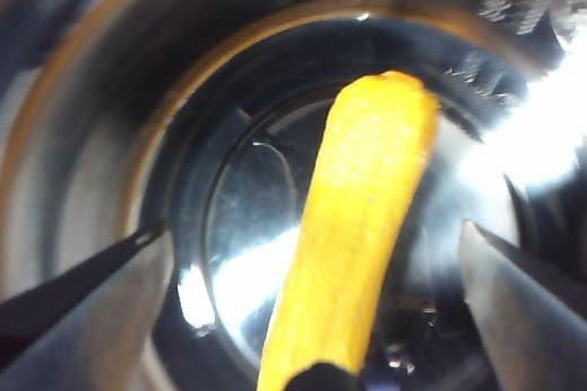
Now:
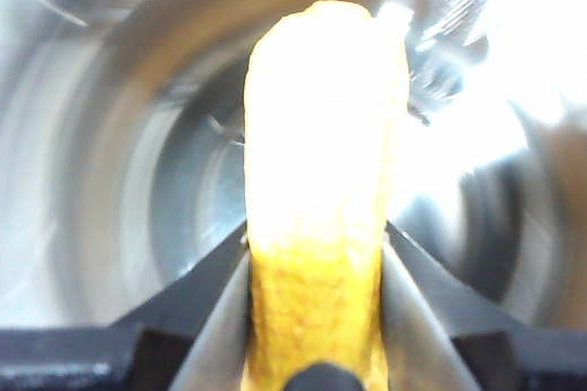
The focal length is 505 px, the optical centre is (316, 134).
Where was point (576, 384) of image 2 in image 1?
on the gripper
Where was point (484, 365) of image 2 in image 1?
on the gripper
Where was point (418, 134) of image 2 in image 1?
[462, 143]
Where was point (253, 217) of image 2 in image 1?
moved
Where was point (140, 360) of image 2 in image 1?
on the gripper
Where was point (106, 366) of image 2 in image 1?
on the gripper
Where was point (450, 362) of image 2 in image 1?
on the gripper
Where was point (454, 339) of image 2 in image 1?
on the gripper
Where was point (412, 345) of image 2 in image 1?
on the gripper
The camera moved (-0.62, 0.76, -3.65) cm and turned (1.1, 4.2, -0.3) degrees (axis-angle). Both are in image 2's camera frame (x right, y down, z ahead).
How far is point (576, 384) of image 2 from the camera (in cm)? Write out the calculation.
Match in image 1: it moves with the camera, so can't triangulate
Depth ≈ 5.4 cm
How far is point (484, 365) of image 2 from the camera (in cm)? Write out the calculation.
Match in image 1: it moves with the camera, so can't triangulate
Depth ≈ 7.0 cm
